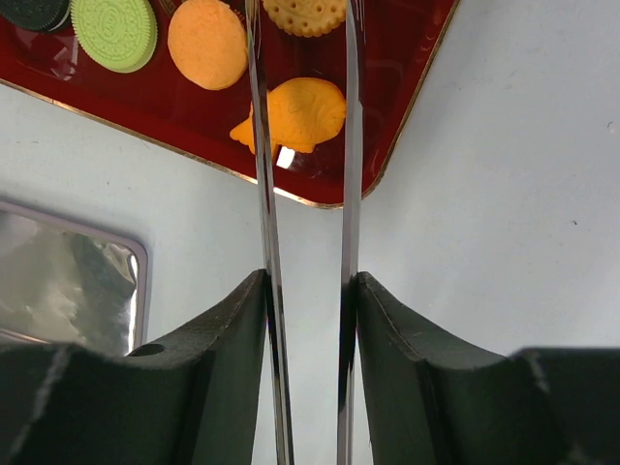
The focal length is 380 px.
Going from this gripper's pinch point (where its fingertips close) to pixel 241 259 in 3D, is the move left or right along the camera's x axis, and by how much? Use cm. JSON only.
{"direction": "left", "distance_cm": 4.5}

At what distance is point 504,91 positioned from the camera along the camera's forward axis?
0.19 metres

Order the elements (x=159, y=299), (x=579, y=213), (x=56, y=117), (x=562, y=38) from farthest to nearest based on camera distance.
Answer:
(x=159, y=299), (x=56, y=117), (x=579, y=213), (x=562, y=38)

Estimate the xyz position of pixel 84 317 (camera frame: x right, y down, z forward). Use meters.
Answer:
(-0.169, 0.061, 0.275)

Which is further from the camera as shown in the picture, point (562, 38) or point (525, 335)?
point (525, 335)

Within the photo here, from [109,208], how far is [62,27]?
0.338 ft

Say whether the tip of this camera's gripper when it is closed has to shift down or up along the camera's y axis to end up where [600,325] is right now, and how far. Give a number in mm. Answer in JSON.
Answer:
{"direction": "down", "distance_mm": 37}

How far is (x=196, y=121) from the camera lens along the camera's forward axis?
0.21 metres

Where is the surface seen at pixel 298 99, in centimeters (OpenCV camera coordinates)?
(-0.7, -6.5, 18.2)

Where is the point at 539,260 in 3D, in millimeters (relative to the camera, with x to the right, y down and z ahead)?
(128, 14, 214)

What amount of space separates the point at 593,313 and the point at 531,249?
5.7 centimetres

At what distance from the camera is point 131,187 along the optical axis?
0.772 feet

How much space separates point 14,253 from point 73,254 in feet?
0.15

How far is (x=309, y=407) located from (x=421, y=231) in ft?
0.52

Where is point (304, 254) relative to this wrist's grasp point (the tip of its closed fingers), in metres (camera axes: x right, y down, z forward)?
(-0.005, -0.005, 0.085)

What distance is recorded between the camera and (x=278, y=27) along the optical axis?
0.19m

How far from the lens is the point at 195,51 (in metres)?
0.19

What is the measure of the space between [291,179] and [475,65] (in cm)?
10.8

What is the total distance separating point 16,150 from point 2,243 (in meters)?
0.07

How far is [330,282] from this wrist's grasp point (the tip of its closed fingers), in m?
0.09

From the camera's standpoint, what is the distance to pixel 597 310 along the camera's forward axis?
0.22m

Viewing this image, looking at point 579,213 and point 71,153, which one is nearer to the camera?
point 579,213

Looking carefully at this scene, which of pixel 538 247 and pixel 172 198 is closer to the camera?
pixel 538 247

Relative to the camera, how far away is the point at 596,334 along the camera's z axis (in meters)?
0.22

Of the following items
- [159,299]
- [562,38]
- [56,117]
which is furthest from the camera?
[159,299]

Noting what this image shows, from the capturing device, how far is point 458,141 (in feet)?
0.65

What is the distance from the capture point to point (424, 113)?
0.20 m
